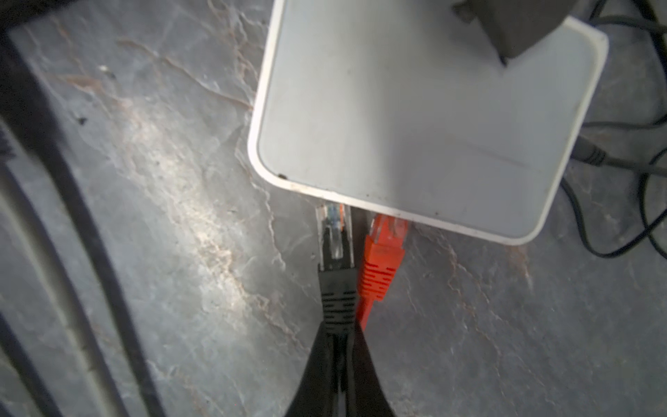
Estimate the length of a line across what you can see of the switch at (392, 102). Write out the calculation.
Physical size ≈ 11.2 cm
Endpoints: (259, 77), (576, 137)
Apparent size = √((576 − 259)² + (137 − 77)²) = 323 px
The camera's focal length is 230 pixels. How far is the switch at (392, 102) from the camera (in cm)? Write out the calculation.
Distance = focal length × physical size / apparent size = 230 × 11.2 / 323 = 8.0 cm
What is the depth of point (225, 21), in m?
0.078
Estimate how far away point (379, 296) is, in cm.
9.4
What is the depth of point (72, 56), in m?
0.074
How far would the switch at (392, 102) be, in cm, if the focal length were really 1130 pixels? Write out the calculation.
Distance = focal length × physical size / apparent size = 1130 × 11.2 / 323 = 39.2 cm
